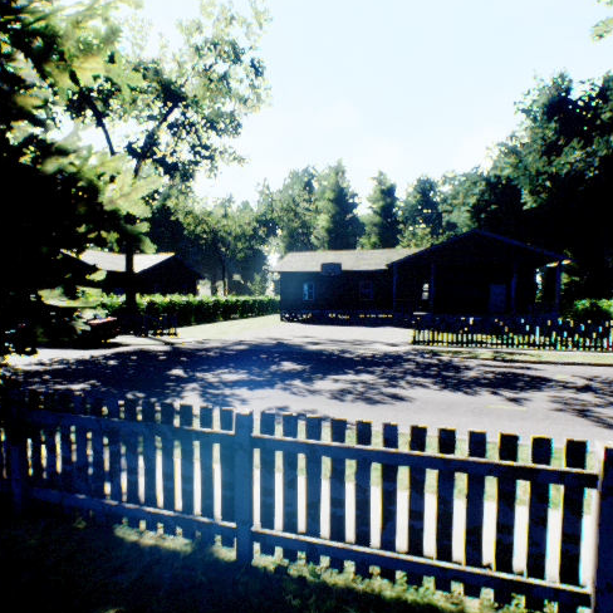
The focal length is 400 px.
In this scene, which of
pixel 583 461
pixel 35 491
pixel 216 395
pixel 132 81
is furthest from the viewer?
pixel 216 395

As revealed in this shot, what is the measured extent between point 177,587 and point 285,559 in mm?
893

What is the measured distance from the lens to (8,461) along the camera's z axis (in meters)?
3.91

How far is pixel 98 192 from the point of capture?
161 inches

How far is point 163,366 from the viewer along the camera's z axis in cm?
1264

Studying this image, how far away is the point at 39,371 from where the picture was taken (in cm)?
1156

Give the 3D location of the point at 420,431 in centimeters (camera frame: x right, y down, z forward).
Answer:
(82, 92, 297)

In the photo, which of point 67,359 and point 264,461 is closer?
point 264,461

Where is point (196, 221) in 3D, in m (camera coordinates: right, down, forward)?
(-20.79, -15.72, 74.77)

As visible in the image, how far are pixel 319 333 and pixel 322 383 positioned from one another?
1458 cm

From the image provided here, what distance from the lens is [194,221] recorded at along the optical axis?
253ft

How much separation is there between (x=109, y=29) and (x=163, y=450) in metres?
4.18

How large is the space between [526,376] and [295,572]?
10.6 m

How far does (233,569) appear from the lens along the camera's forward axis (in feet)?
10.4

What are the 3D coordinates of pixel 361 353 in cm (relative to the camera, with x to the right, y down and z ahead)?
(207, 187, 1580)

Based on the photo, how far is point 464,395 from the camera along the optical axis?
939 cm

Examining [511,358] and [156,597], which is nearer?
[156,597]

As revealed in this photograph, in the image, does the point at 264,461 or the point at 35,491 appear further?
the point at 35,491

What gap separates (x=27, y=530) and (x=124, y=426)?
4.81ft

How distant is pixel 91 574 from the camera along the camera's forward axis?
300 cm

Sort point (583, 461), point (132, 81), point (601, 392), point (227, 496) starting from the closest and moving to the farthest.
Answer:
point (583, 461) → point (227, 496) → point (132, 81) → point (601, 392)

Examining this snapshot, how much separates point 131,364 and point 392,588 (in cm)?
1173

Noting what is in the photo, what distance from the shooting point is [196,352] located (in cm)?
1587
